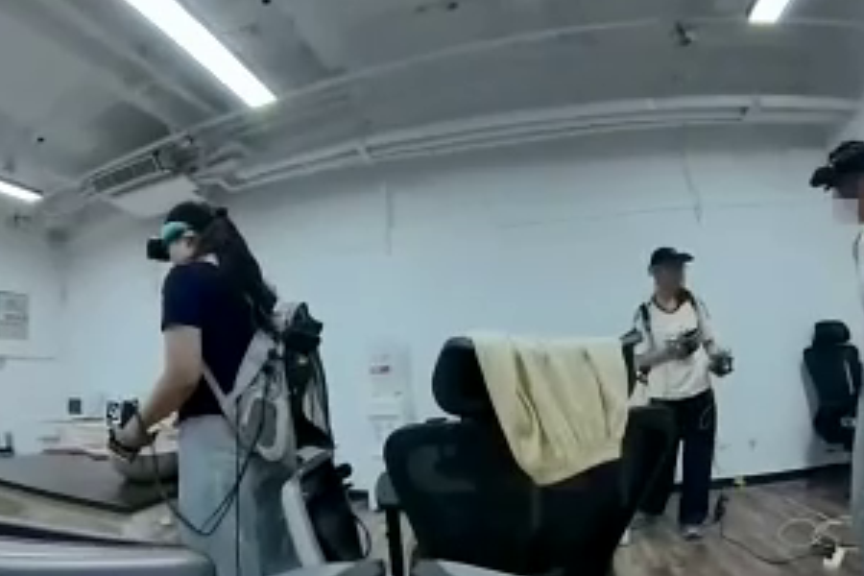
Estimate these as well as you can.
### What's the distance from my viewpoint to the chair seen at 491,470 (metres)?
about 0.706 metres

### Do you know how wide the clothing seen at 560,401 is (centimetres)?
about 17.6 centimetres

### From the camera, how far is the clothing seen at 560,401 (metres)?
about 0.525 metres

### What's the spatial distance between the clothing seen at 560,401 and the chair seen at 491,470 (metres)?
about 0.234 metres

